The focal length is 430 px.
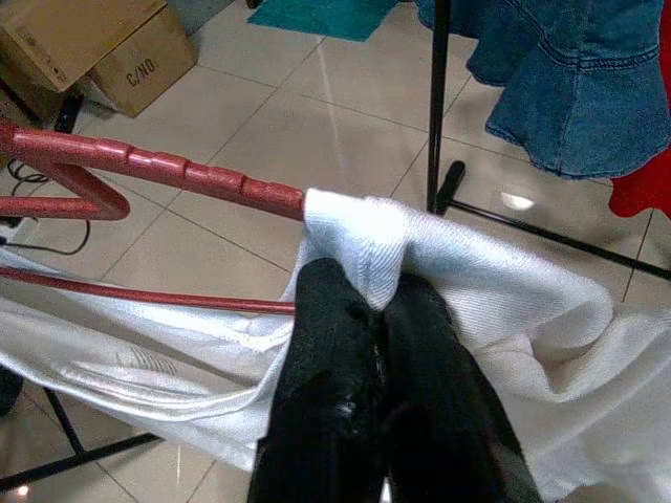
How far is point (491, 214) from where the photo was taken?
0.962m

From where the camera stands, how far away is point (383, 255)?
7.2 cm

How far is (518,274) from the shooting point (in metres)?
0.083

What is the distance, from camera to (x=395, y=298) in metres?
0.073

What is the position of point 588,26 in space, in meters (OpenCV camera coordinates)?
(0.220, -0.193, 0.365)

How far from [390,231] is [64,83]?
4.757ft

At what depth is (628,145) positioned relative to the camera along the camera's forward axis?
1.396 feet

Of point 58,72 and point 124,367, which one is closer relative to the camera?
point 124,367

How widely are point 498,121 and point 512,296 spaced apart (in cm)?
48.7

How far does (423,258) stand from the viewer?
0.254ft

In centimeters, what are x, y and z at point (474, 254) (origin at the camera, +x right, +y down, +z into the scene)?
(2.6, 0.1, 8.0)

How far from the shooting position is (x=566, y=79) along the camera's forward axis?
1.333ft

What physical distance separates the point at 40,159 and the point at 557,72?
1.493ft

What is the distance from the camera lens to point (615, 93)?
1.294 feet

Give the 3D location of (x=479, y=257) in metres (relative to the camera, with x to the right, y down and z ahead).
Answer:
(0.027, 0.002, 0.080)

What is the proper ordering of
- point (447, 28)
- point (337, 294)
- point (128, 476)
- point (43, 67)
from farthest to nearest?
point (43, 67) > point (128, 476) > point (447, 28) > point (337, 294)

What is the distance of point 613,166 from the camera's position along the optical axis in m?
0.439

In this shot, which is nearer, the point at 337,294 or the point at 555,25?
the point at 337,294

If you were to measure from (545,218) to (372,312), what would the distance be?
3.251ft

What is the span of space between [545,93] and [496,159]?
64.4 centimetres

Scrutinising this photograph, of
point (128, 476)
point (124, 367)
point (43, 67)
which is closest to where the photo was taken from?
point (124, 367)

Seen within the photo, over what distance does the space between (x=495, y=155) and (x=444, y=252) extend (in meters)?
1.080
